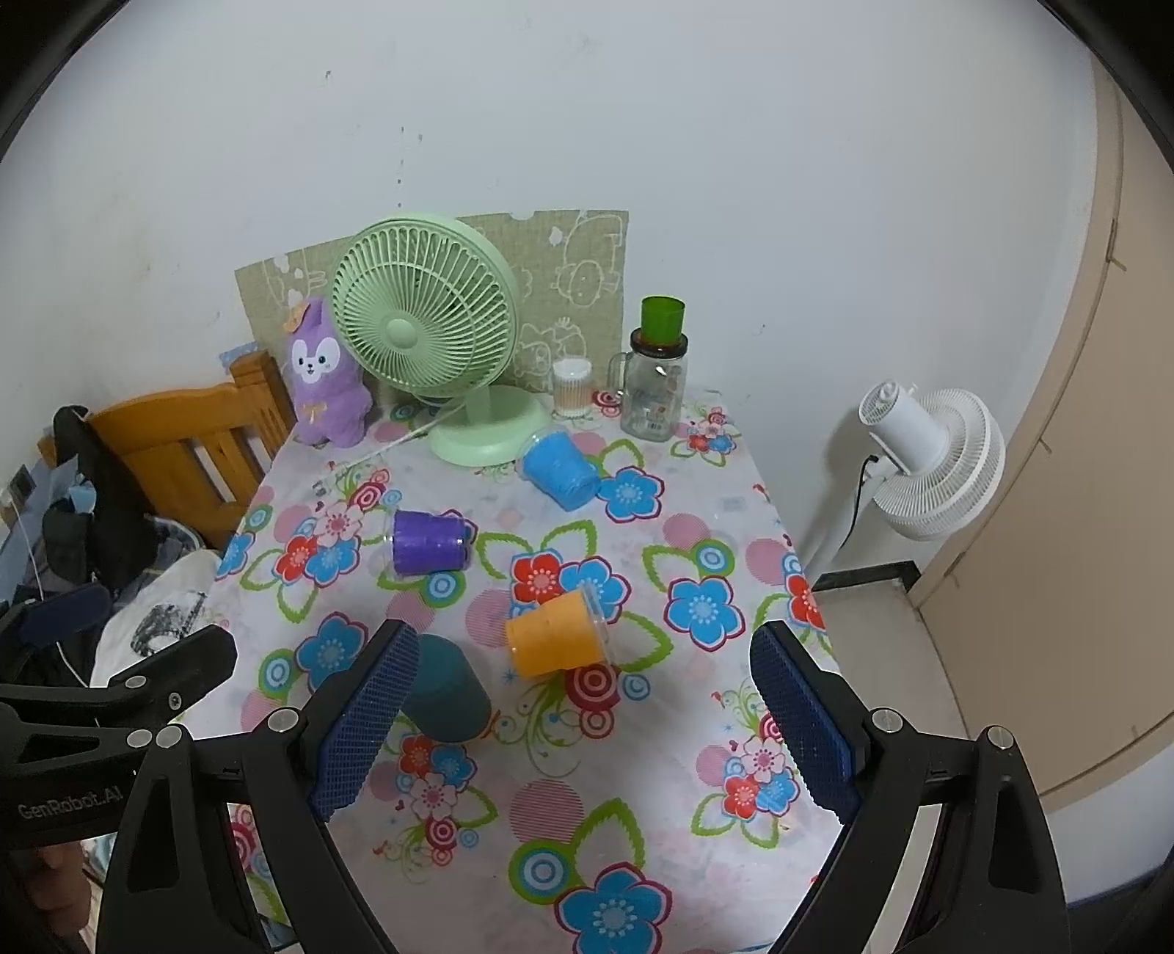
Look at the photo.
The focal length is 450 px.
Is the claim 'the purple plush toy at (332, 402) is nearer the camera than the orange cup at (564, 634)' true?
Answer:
no
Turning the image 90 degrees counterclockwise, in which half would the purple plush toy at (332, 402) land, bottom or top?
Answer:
bottom
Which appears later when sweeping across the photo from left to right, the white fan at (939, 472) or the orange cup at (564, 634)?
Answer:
the white fan
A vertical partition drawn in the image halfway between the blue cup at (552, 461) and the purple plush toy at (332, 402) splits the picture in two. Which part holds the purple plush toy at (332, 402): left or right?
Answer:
left
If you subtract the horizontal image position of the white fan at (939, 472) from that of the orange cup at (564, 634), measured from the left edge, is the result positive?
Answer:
no
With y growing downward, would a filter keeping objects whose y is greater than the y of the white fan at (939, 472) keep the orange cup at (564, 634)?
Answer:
yes
